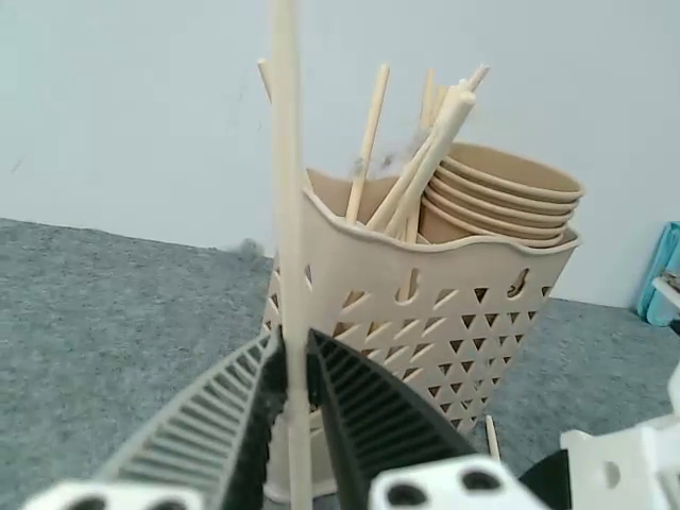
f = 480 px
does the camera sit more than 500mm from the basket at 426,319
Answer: No
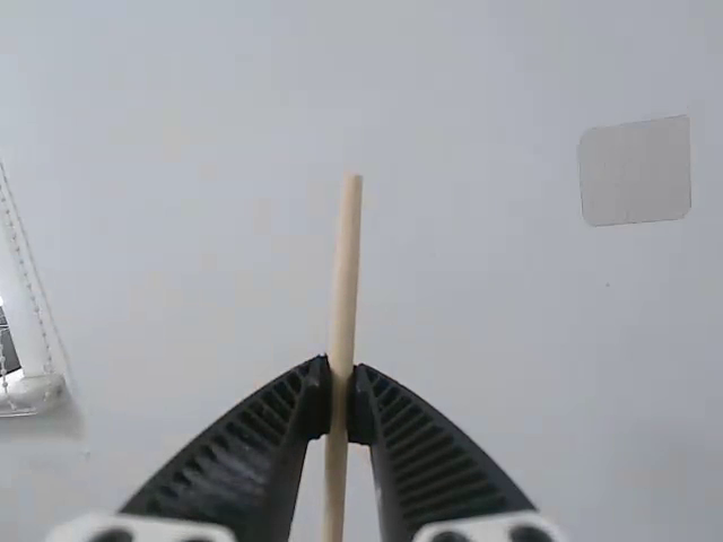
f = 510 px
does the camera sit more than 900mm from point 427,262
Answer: No
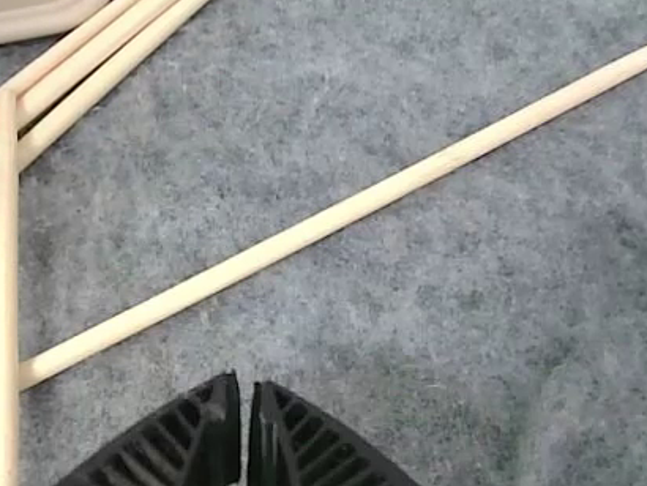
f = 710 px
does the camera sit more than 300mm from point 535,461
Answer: No
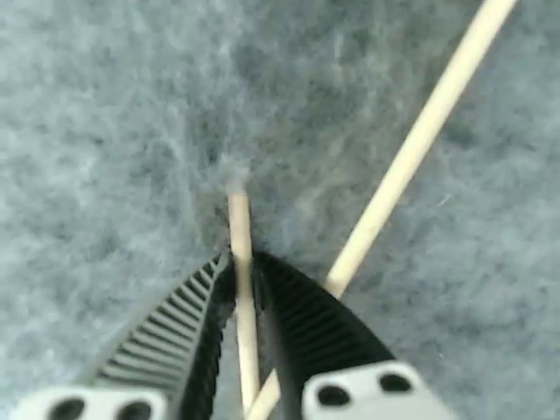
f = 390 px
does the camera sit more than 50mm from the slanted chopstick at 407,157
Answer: Yes
